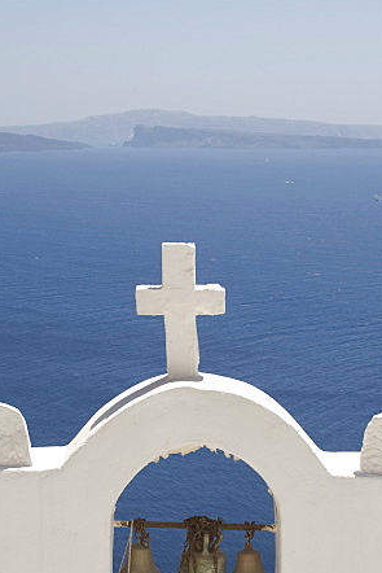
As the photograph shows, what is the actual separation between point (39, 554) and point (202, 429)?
0.94m

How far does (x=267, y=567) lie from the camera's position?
30481mm

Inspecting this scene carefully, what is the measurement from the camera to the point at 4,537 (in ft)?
17.1

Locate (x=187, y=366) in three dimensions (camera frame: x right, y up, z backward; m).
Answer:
(-0.02, -0.38, -5.39)

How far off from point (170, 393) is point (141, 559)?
3.95 ft

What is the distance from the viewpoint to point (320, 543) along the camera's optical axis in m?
5.29

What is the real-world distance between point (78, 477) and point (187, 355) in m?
0.75

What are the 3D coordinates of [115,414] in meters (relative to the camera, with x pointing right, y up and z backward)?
(-0.34, -0.58, -5.19)

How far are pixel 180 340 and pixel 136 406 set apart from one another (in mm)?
389

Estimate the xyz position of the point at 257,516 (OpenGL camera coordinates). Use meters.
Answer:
(1.96, -6.83, -33.83)

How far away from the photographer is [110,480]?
5.22 m

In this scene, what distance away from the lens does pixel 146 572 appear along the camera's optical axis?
5954 millimetres

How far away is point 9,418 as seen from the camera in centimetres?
521

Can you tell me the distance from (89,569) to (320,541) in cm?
107

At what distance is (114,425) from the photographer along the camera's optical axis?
17.1 ft

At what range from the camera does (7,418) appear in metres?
5.21

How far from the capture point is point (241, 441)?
17.3ft

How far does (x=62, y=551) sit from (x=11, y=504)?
1.05 feet
